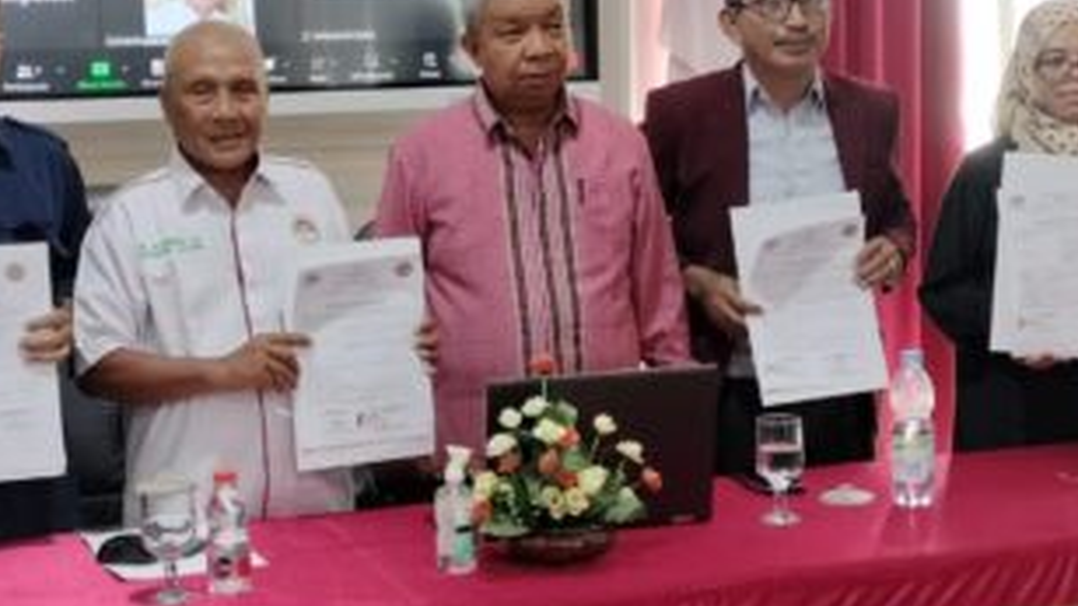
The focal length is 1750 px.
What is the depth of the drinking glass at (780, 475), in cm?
274.0
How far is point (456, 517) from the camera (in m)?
2.393
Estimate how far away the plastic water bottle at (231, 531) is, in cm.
234.2
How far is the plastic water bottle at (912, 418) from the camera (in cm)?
267.4
